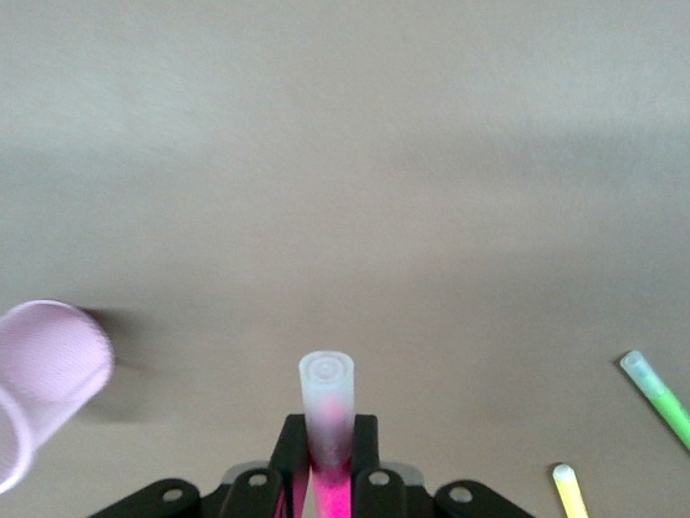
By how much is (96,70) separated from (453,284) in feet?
0.866

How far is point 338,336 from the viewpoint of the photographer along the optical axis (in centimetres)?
34.2

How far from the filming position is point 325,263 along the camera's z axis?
0.329m

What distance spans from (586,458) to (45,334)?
1.301 ft

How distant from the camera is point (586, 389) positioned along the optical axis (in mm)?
347

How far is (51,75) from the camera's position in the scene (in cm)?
30.5

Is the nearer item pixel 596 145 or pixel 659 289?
pixel 596 145

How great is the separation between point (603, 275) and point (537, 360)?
0.246ft

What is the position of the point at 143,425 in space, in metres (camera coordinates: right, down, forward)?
(-0.153, 0.126, 0.364)

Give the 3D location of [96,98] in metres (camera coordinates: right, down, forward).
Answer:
(-0.154, -0.099, 0.307)

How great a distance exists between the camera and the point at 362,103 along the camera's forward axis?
0.994 feet

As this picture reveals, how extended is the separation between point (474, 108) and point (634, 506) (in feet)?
1.108

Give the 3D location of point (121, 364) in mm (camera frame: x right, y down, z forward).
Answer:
(-163, 77, 351)

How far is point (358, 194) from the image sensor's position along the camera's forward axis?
317mm

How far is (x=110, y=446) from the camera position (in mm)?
369

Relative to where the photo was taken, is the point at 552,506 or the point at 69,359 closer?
the point at 69,359

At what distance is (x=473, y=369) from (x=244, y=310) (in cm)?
17.0

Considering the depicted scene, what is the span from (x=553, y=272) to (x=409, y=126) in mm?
139

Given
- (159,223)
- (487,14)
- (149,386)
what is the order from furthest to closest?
(149,386) > (159,223) > (487,14)

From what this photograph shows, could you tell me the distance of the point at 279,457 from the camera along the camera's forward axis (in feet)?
0.428

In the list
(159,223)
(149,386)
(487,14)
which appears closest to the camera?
(487,14)

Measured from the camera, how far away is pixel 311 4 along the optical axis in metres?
0.290

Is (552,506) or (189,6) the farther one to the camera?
(552,506)
